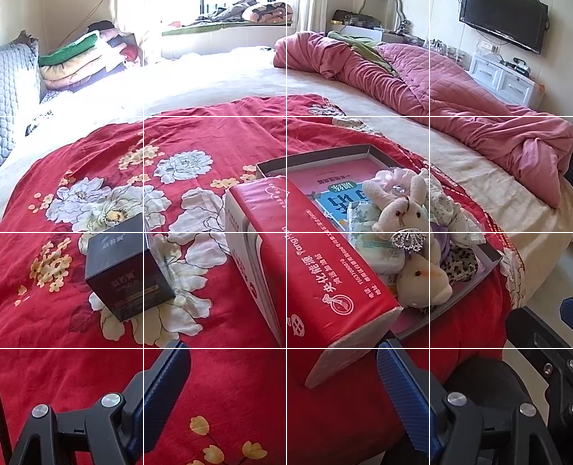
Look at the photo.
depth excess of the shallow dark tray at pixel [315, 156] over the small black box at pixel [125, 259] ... 21.5cm
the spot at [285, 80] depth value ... 91.7cm
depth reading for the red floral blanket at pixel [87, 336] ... 22.1cm
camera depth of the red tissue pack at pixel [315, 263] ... 19.8cm
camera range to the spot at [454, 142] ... 64.1cm
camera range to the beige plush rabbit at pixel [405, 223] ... 22.0cm
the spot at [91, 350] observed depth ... 21.1cm
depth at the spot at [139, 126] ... 55.3cm
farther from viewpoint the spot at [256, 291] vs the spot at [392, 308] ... the spot at [256, 291]
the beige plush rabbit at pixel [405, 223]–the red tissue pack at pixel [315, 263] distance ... 8.9cm
